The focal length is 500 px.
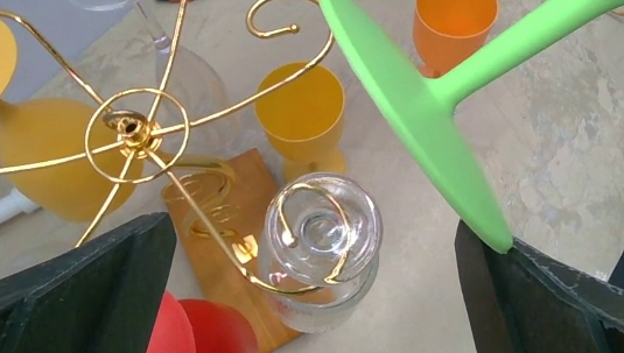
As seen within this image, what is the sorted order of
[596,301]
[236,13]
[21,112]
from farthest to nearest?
[236,13] > [21,112] > [596,301]

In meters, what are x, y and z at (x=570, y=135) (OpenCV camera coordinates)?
(0.320, -0.050, 0.597)

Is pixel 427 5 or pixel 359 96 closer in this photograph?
pixel 427 5

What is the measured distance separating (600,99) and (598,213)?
155mm

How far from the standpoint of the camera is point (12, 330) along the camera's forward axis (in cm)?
7.9

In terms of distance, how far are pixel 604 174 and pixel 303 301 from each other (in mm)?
479

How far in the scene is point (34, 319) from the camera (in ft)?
0.27

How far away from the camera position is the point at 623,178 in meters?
0.57

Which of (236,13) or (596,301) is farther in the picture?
(236,13)

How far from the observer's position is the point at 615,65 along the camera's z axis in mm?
627

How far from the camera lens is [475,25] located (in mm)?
513

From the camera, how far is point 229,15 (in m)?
0.70

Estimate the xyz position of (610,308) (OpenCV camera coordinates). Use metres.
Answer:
(0.048, 0.021, 0.078)

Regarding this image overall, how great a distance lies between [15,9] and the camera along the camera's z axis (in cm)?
58.3

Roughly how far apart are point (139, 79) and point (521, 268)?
64.6cm

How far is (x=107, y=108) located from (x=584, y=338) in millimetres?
263

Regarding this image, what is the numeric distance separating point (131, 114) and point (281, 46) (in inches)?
17.57

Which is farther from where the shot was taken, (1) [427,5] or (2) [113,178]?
(1) [427,5]

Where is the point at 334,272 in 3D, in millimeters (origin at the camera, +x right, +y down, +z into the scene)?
(11, 44, 238)

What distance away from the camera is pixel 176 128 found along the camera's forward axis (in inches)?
10.88

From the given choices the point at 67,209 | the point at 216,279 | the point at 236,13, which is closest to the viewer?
the point at 67,209

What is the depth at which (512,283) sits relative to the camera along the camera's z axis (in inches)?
3.99
